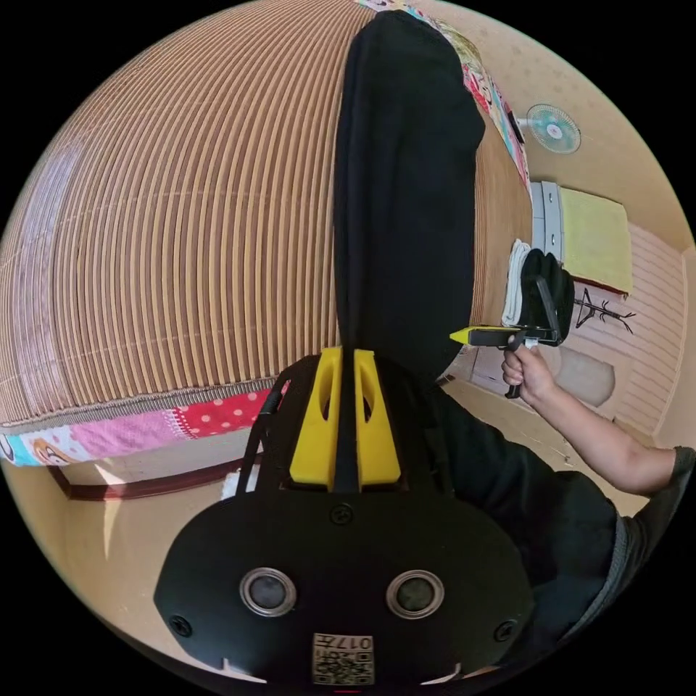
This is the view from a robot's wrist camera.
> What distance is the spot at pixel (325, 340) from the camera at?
26.6 centimeters, roughly.
